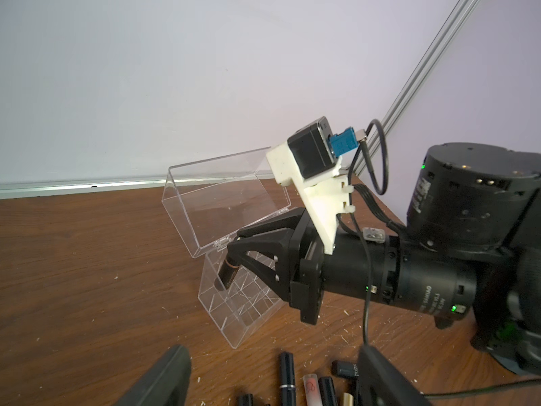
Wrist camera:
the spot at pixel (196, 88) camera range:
42.1 cm
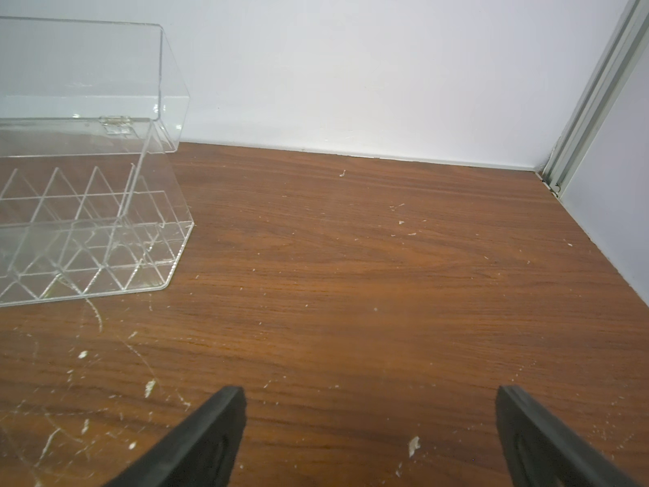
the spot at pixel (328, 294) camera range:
24.3 cm
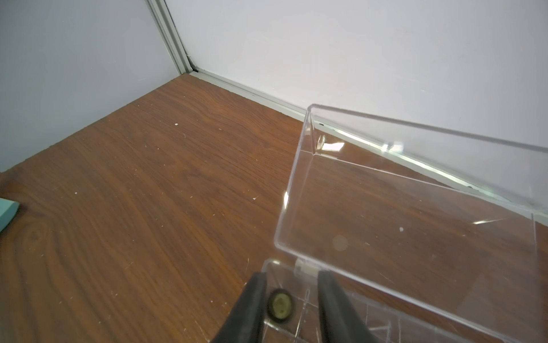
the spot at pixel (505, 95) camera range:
21.1 cm
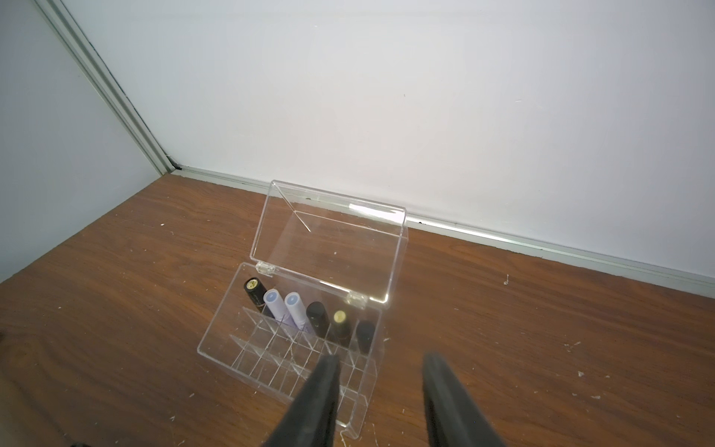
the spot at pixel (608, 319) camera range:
33.7 cm
